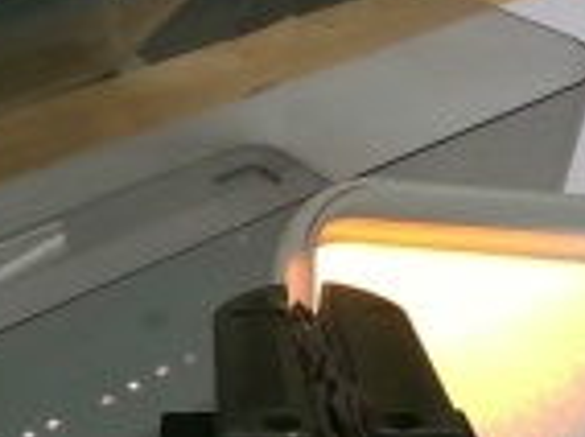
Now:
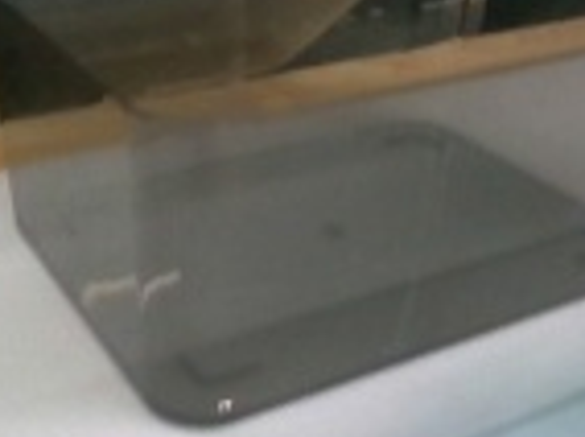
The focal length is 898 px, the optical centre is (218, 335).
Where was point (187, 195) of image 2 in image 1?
out of view
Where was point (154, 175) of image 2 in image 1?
out of view
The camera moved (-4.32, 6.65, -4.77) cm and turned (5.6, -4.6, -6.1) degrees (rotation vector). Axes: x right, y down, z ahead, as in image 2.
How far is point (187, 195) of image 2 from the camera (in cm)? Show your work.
Match in image 1: out of view, so can't triangulate
Estimated depth ≈ 22.5 cm
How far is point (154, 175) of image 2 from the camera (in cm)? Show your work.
Match in image 1: out of view, so can't triangulate
Estimated depth ≈ 22.4 cm
